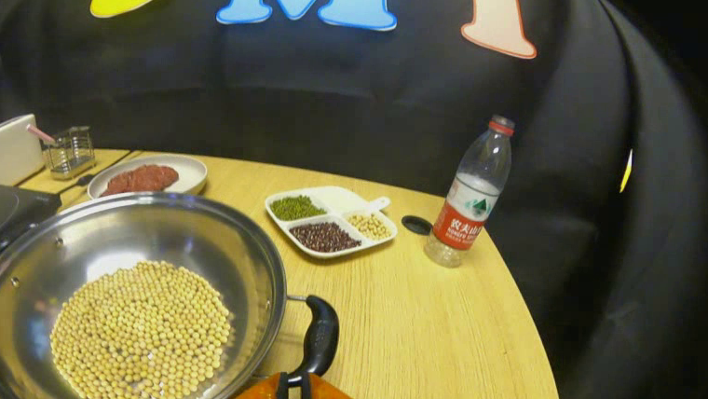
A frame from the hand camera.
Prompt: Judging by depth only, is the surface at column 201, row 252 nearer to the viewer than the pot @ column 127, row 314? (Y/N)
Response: N

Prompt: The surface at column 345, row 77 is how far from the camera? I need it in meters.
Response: 0.559 m

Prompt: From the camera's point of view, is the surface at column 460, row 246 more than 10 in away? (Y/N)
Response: Y

